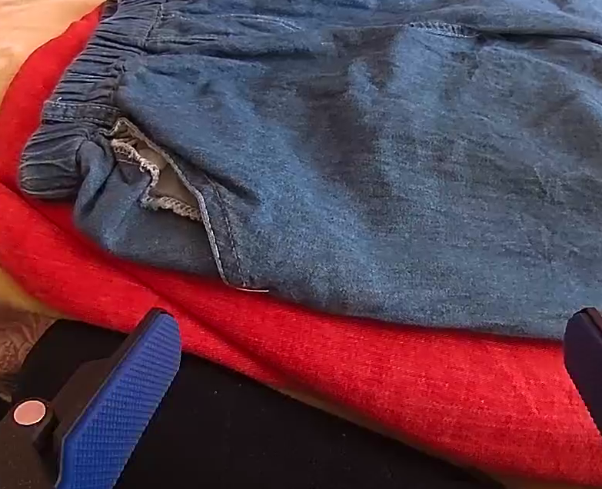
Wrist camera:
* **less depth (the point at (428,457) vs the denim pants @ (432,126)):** point at (428,457)
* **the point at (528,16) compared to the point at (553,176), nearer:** point at (553,176)
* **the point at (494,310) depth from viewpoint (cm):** 16.5
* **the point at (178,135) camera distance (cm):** 17.5
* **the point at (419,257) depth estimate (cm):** 17.7
